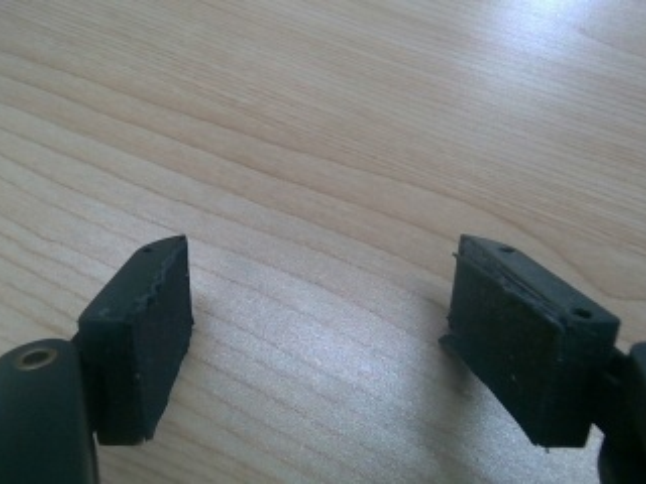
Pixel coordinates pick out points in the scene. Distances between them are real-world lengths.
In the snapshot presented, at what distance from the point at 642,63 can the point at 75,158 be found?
0.195 metres

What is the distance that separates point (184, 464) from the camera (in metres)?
0.090

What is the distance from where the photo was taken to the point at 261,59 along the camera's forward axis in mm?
155

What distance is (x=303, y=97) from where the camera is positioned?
0.481 feet

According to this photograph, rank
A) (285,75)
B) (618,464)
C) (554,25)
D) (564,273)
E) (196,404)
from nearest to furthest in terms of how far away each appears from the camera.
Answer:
(618,464)
(196,404)
(564,273)
(285,75)
(554,25)

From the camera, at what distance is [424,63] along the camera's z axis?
159 mm

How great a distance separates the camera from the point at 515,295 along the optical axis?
0.074 m

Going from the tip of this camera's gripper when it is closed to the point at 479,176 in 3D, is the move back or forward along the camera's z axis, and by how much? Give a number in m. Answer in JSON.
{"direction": "forward", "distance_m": 0.022}

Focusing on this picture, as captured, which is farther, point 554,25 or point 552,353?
point 554,25

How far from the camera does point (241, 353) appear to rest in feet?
0.337

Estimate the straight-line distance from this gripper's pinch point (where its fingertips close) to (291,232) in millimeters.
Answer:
14

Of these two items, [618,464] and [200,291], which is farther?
[200,291]

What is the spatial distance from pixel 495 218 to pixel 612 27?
10.7 cm

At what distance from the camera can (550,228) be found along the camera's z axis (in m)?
0.127

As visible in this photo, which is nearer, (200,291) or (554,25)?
(200,291)

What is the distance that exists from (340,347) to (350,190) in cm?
4.7

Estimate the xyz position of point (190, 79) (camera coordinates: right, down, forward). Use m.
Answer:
(-0.046, -0.056, 0.148)

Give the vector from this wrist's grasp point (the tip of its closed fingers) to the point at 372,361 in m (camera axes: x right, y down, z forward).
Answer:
(0.013, 0.022, -0.008)

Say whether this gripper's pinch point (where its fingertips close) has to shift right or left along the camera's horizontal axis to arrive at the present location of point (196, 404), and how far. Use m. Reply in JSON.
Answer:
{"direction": "left", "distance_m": 0.027}

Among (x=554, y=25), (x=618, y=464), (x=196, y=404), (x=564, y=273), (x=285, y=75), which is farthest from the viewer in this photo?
(x=554, y=25)

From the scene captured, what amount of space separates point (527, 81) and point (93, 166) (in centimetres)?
14.6

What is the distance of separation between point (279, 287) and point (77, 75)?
4.26 inches

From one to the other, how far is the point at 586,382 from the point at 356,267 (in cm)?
5.9

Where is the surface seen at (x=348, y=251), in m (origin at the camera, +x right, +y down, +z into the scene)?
(0.006, 0.002, 0.119)

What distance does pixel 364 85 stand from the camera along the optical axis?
0.496 ft

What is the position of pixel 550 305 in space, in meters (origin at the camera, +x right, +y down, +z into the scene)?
(0.034, 0.010, 0.069)

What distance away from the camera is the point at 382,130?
142 mm
